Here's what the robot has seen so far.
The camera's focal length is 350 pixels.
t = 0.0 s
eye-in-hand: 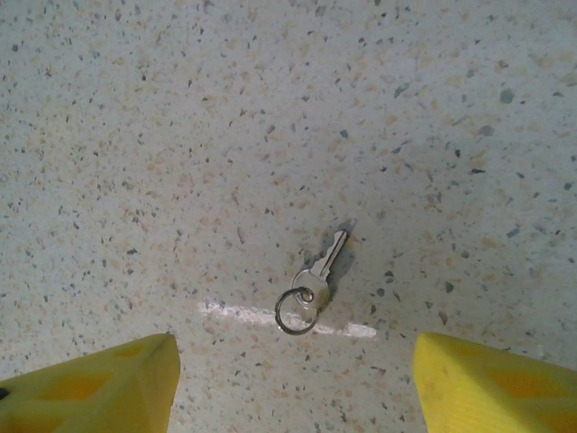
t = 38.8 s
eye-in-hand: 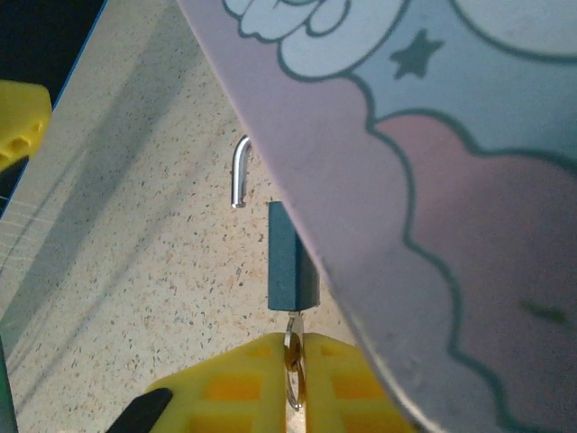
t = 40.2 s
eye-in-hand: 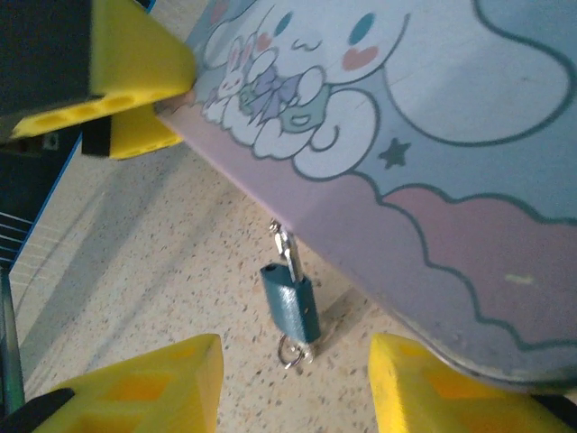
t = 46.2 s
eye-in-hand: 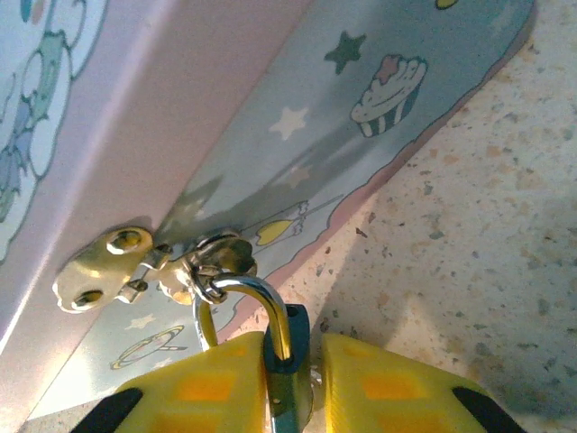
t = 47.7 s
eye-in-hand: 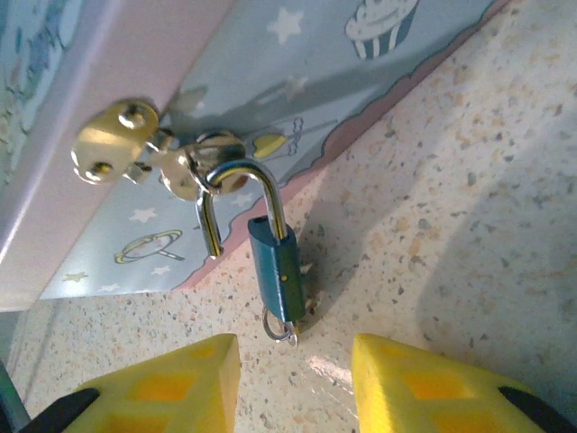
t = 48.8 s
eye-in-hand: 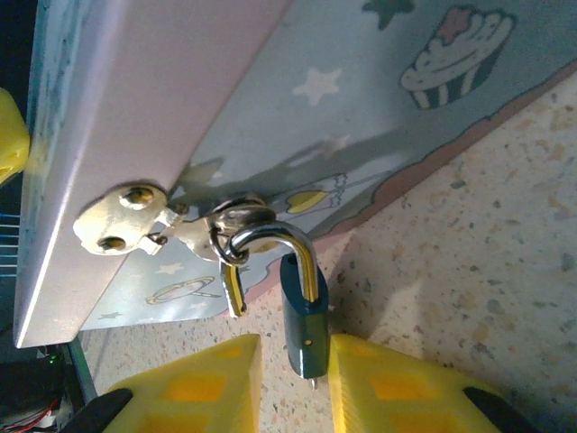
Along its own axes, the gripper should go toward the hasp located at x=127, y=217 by 3.0 cm left and 4.5 cm up.
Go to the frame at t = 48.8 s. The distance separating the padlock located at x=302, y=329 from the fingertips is 0.7 cm.
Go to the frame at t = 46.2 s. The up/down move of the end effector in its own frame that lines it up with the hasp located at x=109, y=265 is 3.6 cm up.
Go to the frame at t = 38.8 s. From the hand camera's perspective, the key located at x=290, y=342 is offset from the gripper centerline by 1.1 cm up.
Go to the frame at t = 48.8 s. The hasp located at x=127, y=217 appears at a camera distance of 6.2 cm.
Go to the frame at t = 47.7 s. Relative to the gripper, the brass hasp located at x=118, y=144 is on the left.
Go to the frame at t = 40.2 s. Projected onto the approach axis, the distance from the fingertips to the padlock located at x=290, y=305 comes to 3.3 cm.
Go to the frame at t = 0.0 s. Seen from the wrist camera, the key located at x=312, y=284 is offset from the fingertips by 0.6 cm right.
